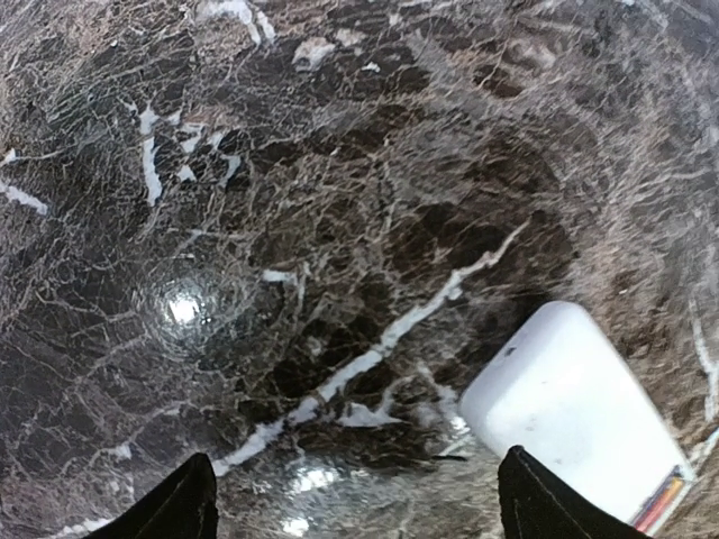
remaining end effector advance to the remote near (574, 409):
1.6 cm.
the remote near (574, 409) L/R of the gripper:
Right.
